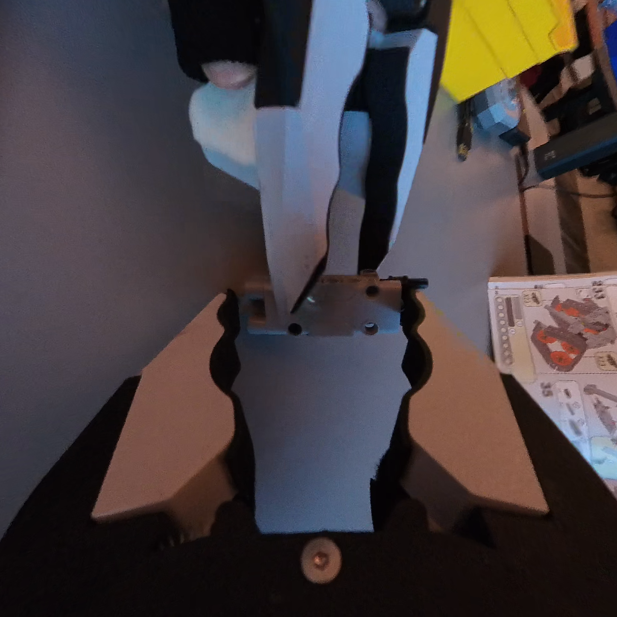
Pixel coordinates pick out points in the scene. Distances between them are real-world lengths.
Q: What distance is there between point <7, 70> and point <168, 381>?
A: 12.5 centimetres
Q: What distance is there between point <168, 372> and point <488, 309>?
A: 32.6 centimetres
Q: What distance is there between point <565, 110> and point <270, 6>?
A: 250.9 centimetres
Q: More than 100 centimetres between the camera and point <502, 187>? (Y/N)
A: N
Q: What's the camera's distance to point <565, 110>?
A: 187.7 centimetres
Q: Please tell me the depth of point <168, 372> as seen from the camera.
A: 9.3 centimetres
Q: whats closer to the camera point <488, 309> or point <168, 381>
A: Point <168, 381>
